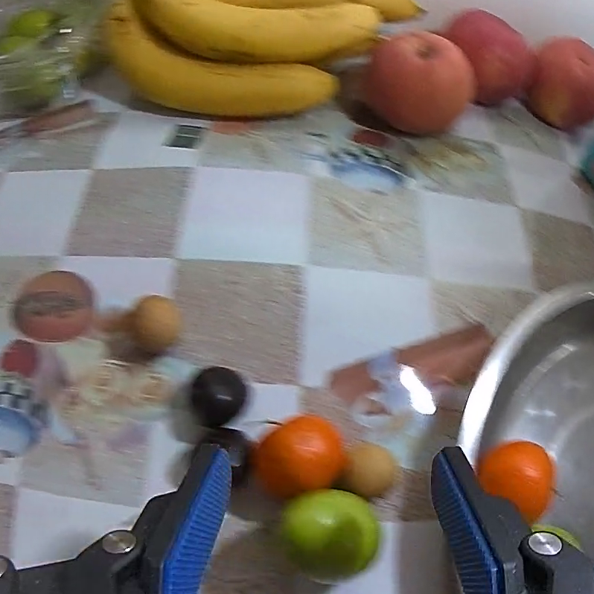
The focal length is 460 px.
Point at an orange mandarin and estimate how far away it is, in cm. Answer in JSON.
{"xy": [300, 453], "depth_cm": 16.4}
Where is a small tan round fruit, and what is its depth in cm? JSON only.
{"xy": [368, 469], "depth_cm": 17.6}
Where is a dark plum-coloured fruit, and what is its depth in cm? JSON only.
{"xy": [217, 394], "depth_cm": 18.1}
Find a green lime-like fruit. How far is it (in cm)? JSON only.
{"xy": [330, 534], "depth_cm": 14.0}
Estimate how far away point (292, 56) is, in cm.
24.3
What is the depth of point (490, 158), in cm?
28.5
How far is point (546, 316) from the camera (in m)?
0.202
